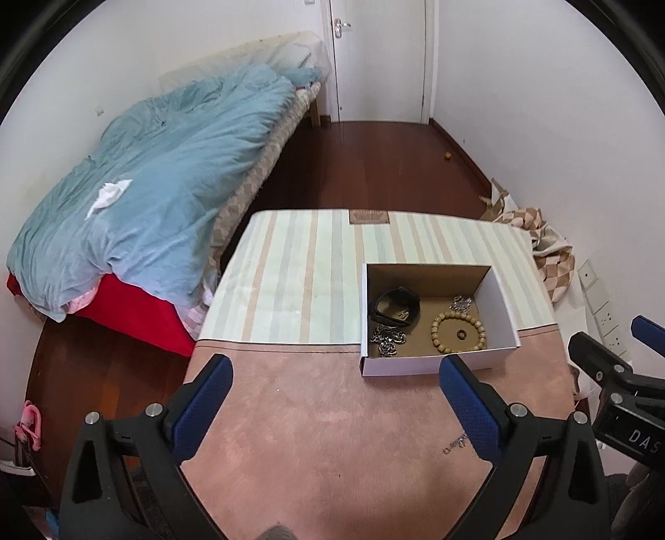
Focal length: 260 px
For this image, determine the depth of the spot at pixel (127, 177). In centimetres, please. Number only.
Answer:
35
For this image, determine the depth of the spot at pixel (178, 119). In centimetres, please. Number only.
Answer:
101
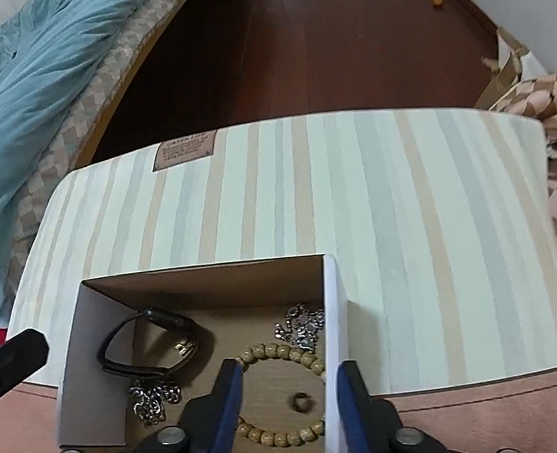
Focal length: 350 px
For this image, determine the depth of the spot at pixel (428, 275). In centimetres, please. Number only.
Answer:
22
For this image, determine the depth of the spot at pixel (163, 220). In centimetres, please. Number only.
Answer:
31
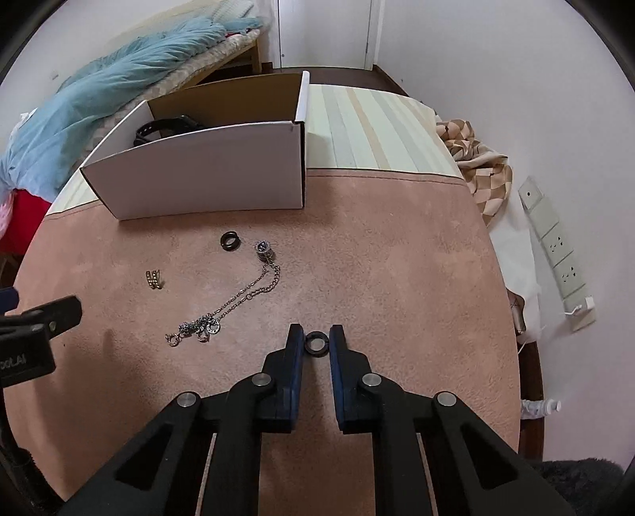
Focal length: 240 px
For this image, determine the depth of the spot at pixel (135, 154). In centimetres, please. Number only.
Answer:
11
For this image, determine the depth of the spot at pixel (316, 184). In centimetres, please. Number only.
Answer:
19
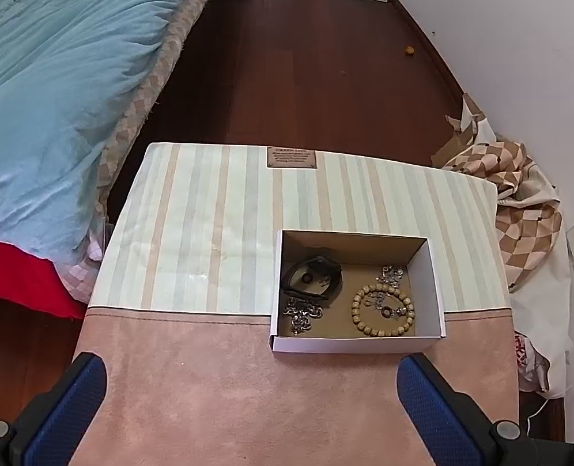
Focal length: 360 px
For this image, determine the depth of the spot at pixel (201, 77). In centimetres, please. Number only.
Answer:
138
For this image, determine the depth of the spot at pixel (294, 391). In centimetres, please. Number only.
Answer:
36
